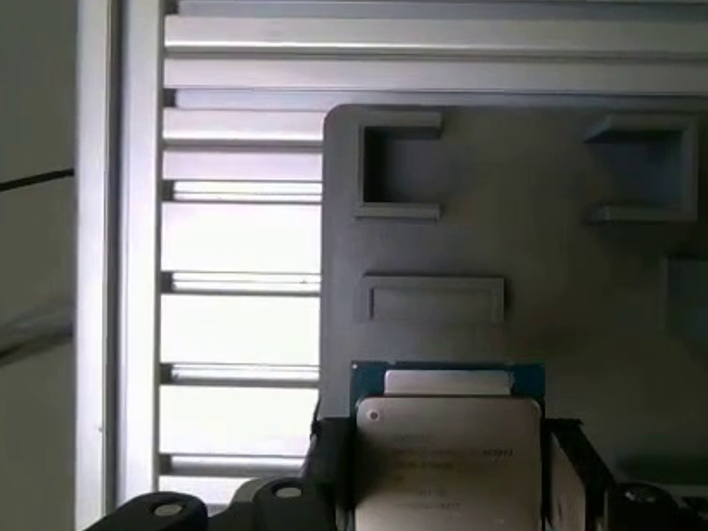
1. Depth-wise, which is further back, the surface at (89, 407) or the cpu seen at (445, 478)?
The surface at (89, 407).
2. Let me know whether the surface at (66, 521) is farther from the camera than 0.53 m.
Yes.
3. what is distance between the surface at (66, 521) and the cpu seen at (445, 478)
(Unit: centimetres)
121.9 cm.
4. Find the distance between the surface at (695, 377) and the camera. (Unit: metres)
0.280 m.
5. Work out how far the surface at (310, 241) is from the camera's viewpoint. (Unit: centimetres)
29.5 cm.
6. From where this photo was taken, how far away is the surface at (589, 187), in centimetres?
27.7 cm.
